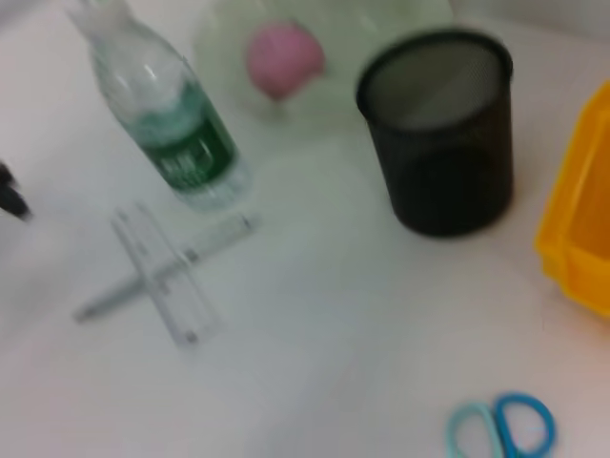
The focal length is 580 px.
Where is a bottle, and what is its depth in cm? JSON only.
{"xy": [151, 90], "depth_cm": 36.0}
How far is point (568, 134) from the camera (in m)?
0.391
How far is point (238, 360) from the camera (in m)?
0.361
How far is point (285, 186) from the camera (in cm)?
44.0
